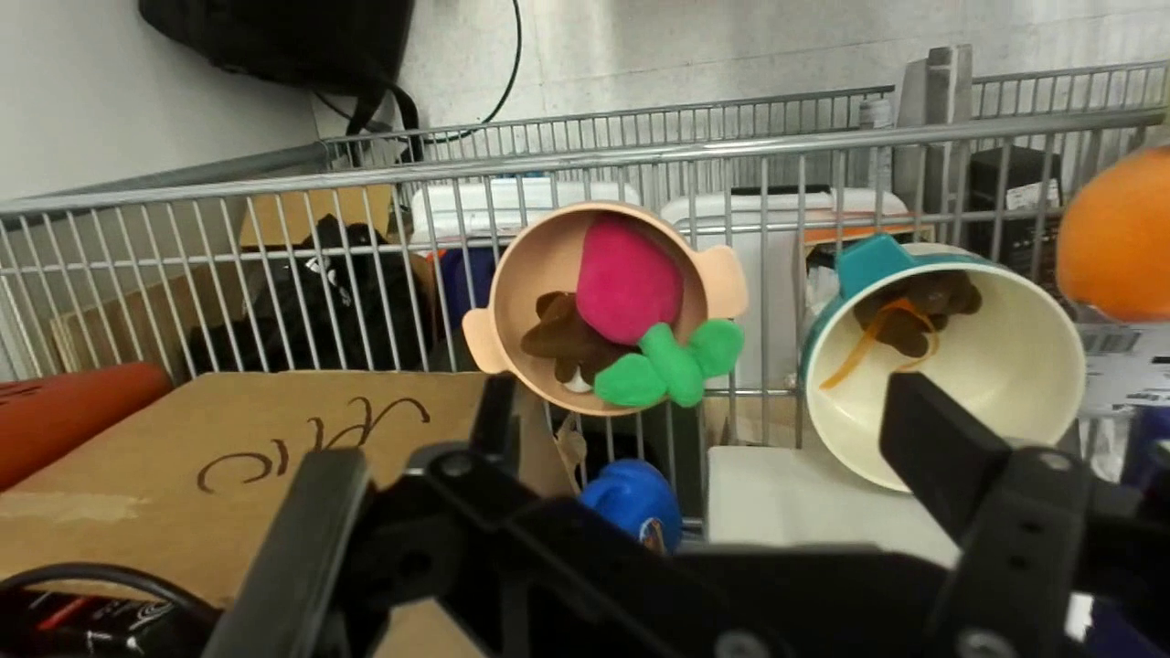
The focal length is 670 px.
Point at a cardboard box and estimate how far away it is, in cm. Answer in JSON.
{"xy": [148, 501], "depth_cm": 31.3}
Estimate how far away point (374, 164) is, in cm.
107.9
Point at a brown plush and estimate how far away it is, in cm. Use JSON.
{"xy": [562, 339], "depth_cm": 35.1}
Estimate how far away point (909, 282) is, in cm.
34.0
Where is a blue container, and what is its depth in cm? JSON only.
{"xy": [627, 494], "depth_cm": 39.1}
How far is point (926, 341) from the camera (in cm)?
35.0
